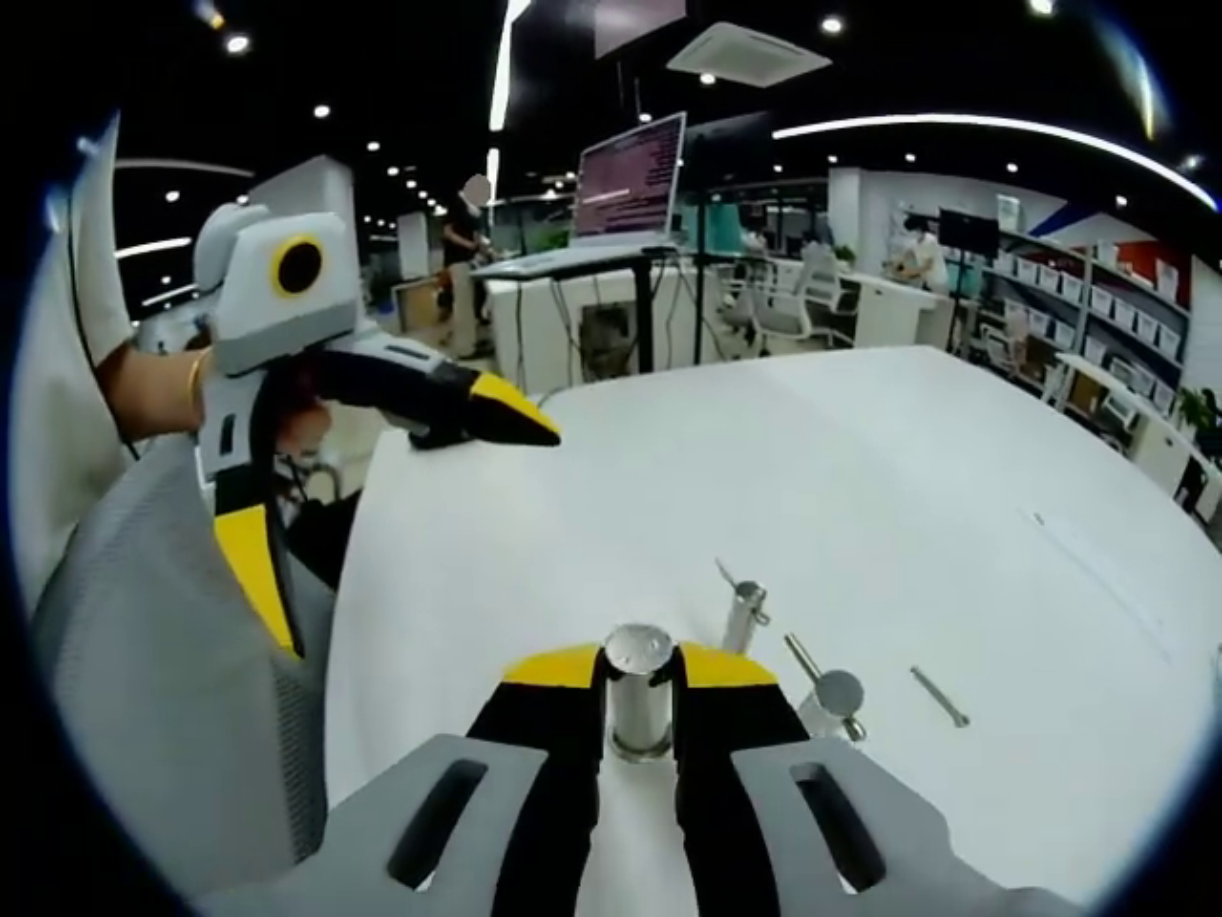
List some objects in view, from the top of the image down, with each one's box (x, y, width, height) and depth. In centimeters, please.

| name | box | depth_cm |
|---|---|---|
| laptop | [472, 113, 213, 168] | 61.8 |
| black monitor | [684, 113, 91, 76] | 143.1 |
| white office chair | [754, 243, 101, 103] | 208.8 |
| green plant | [367, 262, 34, 42] | 419.6 |
| metal pin | [783, 632, 84, 111] | 9.8 |

